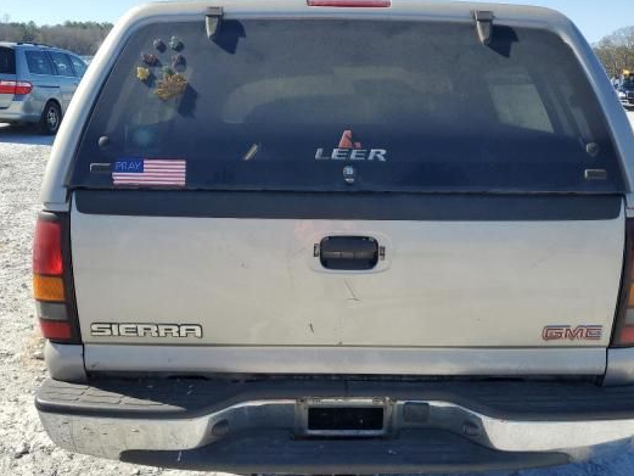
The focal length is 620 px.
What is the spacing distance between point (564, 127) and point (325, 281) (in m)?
1.12

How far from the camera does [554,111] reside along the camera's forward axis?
2487mm

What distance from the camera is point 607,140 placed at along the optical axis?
7.42 ft

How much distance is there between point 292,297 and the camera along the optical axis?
2.18 m

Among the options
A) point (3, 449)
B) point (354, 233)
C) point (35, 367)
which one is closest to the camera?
point (354, 233)

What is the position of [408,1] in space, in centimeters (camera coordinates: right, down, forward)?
(37, -96, 252)

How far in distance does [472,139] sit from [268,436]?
51.2 inches

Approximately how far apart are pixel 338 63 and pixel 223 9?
0.49m

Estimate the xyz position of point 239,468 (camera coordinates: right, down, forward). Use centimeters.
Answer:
(-26, 78, 212)

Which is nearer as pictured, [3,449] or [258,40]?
[258,40]

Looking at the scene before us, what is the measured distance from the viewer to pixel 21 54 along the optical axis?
13.5 m

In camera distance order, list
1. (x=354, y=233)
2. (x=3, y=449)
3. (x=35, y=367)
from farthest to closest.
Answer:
(x=35, y=367) → (x=3, y=449) → (x=354, y=233)

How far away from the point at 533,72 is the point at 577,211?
2.19 ft

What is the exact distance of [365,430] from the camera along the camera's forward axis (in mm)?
2241

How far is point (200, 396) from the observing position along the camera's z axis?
2216 mm

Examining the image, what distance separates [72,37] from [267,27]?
64317 millimetres

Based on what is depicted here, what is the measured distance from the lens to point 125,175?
7.20ft

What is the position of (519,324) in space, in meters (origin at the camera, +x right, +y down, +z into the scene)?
(0.72, 0.31, 2.20)

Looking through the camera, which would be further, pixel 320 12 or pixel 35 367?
pixel 35 367

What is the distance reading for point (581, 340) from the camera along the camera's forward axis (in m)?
2.24

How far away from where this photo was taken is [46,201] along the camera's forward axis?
2198 mm

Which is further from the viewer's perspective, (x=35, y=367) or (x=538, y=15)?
(x=35, y=367)

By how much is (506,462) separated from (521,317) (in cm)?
51
